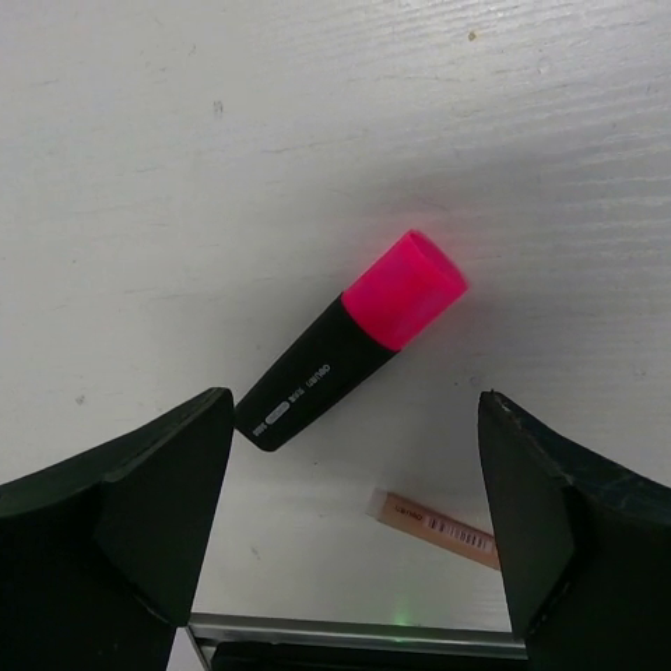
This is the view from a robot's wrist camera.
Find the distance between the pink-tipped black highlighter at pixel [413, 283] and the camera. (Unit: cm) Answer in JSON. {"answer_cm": 16.7}
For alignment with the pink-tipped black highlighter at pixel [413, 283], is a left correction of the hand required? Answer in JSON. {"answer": false}
